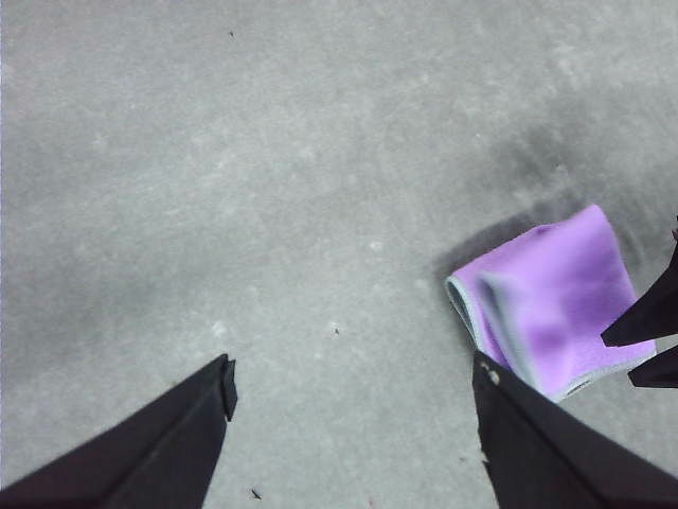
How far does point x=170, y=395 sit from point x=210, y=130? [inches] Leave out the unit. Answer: 12
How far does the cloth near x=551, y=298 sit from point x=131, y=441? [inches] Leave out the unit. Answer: 13
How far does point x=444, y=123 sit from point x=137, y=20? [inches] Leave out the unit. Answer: 10
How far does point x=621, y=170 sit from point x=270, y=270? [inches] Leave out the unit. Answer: 12
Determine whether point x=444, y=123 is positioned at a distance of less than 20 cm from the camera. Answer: no
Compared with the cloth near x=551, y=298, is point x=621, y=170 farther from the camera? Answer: yes
